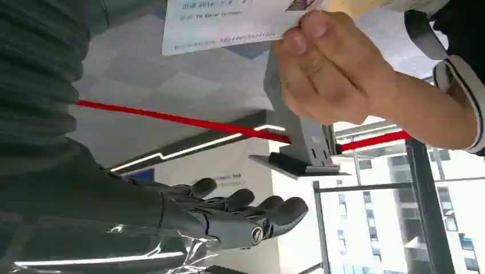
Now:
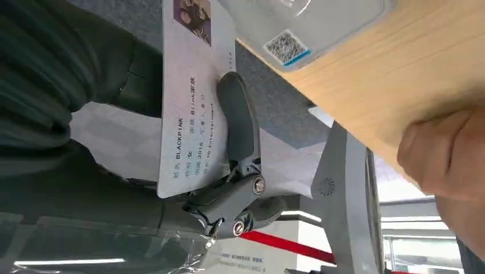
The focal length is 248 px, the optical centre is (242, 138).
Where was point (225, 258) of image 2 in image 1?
hidden
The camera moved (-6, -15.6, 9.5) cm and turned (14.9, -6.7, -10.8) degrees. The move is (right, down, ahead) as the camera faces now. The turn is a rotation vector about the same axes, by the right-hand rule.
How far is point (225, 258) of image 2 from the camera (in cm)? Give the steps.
In image 1: hidden, so can't triangulate
Depth ≈ 393.1 cm
